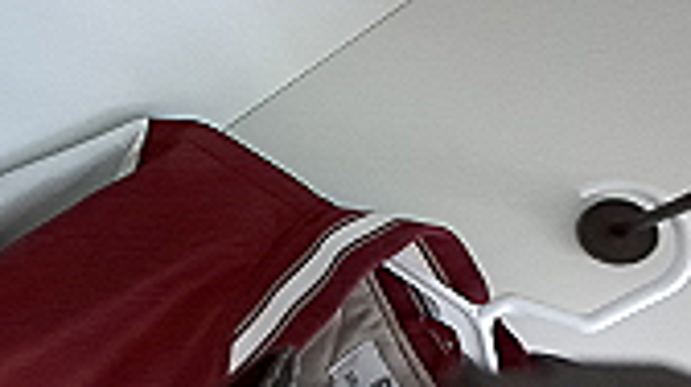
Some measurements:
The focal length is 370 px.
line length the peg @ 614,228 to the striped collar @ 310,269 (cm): 22
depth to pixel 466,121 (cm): 31
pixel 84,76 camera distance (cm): 24
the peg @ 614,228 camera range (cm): 26
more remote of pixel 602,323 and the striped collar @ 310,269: pixel 602,323
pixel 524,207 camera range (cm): 28
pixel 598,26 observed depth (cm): 30
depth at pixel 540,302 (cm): 26
